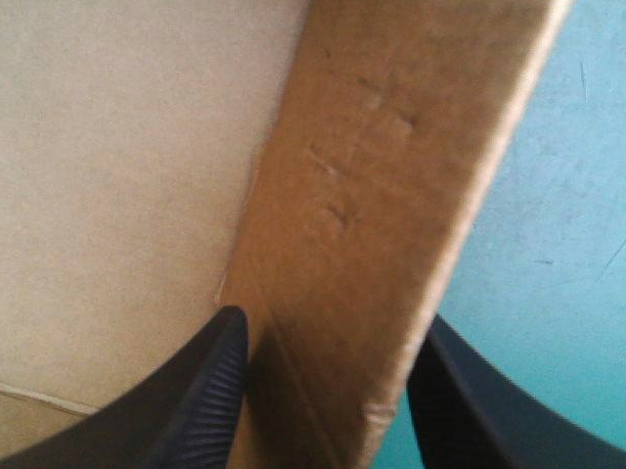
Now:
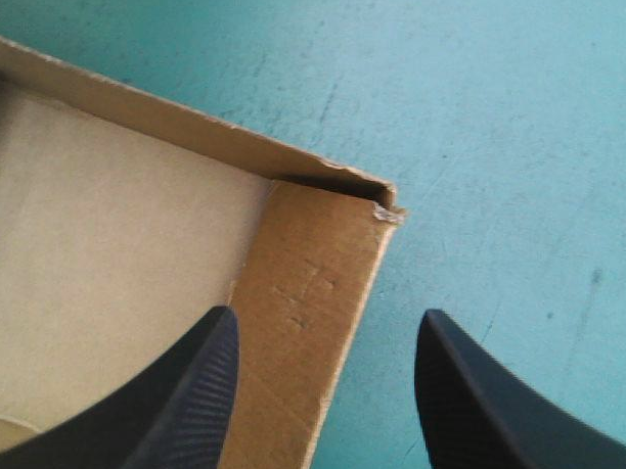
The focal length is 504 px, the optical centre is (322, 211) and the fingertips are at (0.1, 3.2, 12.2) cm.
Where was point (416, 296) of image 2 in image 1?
[523, 165]
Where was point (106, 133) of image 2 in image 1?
out of view
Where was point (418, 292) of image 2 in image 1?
[528, 158]
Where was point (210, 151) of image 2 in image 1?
out of view
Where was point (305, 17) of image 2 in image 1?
out of view
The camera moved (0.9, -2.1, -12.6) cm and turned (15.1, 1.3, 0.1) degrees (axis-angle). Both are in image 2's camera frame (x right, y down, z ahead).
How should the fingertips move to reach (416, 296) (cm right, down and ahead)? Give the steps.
In image 1: (523, 165)
Lens distortion: small
Without the rotation = (523, 165) rotated by (-15.1, -1.3, -0.1) degrees = (512, 298)
Shift in x = 512 − 416 = 96 px
Pixels from centre = 512 − 322 = 190 px
Depth = (focal length × move right − pixels from centre × move ahead) / shift = (504 × 0.9 − 190 × (-12.6)) / 96 = (453.6 − (-2394)) / 96 = 2847.6 / 96 = 29.7 cm
Right of the camera = (x − centre x) × depth / focal length = (416 − 322) × 29.7 / 504 = 5.5 cm
Down from the camera = (y − centre y) × depth / focal length = (296 − 211) × 29.7 / 504 = 5.0 cm
From the fingertips = (right, down, depth) − fingertips = (5.5, 5.0, 29.7) − (0.1, 3.2, 12.2) = (5.4, 1.8, 17.5) cm
If I closed now, would that point be between the fingertips? no
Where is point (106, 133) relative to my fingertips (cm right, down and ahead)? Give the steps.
In image 1: out of view, so can't triangulate
Depth ≈ 28.4 cm
Right of the camera ≈ -12.0 cm
Down from the camera ≈ -4.4 cm
From the fingertips = (right, down, depth) − fingertips = (-12.0, -4.4, 28.4) − (0.1, 3.2, 12.2) = (-12.1, -7.6, 16.2) cm
If I closed now, would that point be between the fingertips? no
